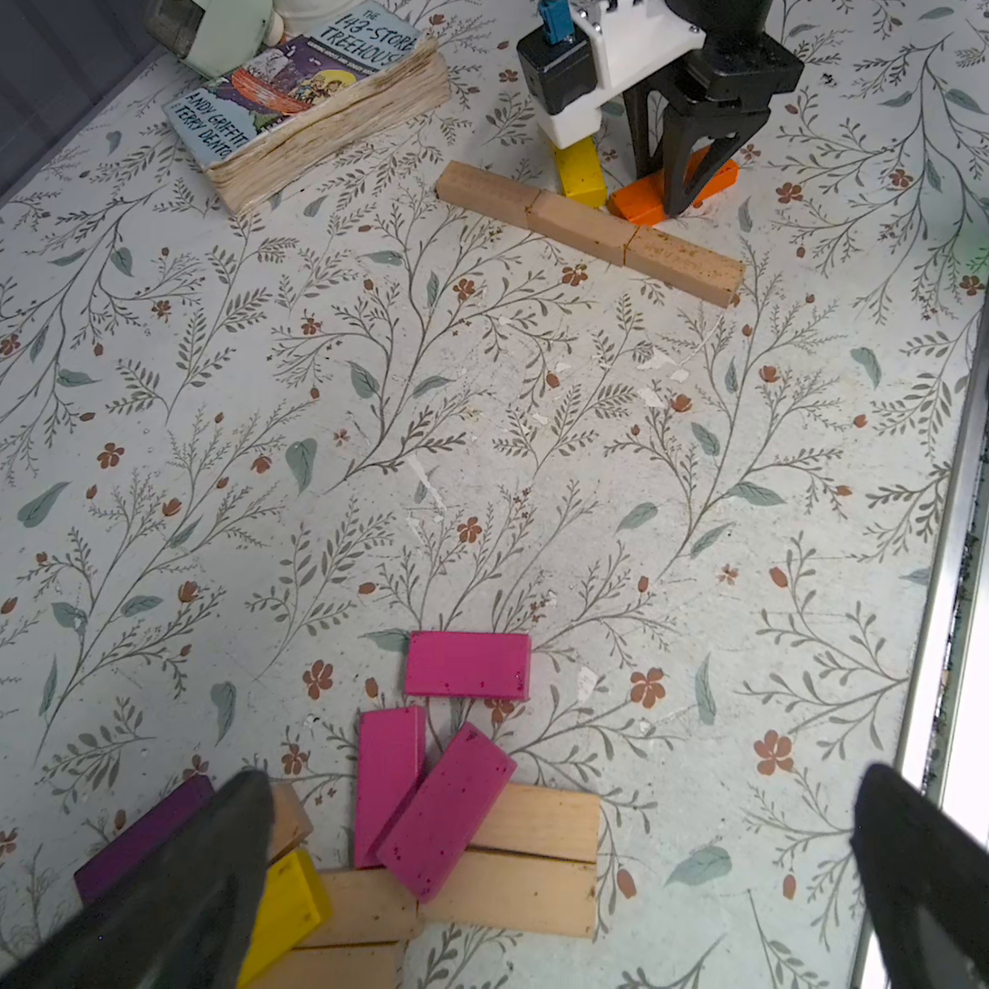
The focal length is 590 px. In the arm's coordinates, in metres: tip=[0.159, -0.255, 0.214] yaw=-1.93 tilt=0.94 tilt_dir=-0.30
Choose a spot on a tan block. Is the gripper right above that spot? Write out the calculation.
Tan block: pixel (695, 269)
Going straight down, the gripper lands at: (594, 787)
Offset right in the picture ≈ 0.072 m
Offset up in the picture ≈ 0.273 m
Picture right, in the arm's axes = (cos(yaw), sin(yaw)) = (cos(-1.93), sin(-1.93)) = (-0.352, -0.936)
Picture up, in the arm's axes = (-sin(yaw), cos(yaw)) = (0.936, -0.352)
Move = offset right · picture right + offset up · picture up = 0.072 · (-0.352, -0.936) + 0.273 · (0.936, -0.352) = (0.230, -0.163) m
Target = tip + move = (0.159, -0.255) + (0.230, -0.163) = (0.389, -0.418) m
Length of the move = √(0.230² + (-0.163)²) = 0.282 m
Lined up (within 0.02 m)? 0.282 ≥ 0.02, so no
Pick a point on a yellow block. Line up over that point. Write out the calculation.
Yellow block: pixel (293, 910)
Going straight down, the gripper lands at: (594, 787)
Offset right in the picture ≈ -0.122 m
Offset up in the picture ≈ -0.042 m
Picture right, in the arm's axes = (cos(yaw), sin(yaw)) = (cos(-1.93), sin(-1.93)) = (-0.352, -0.936)
Picture up, in the arm's axes = (-sin(yaw), cos(yaw)) = (0.936, -0.352)
Move = offset right · picture right + offset up · picture up = -0.122 · (-0.352, -0.936) + (-0.042) · (0.936, -0.352) = (0.004, 0.129) m
Target = tip + move = (0.159, -0.255) + (0.004, 0.129) = (0.163, -0.126) m
Length of the move = √(0.004² + 0.129²) = 0.129 m
Already lined up (within 0.02 m)? 0.129 ≥ 0.02, so no
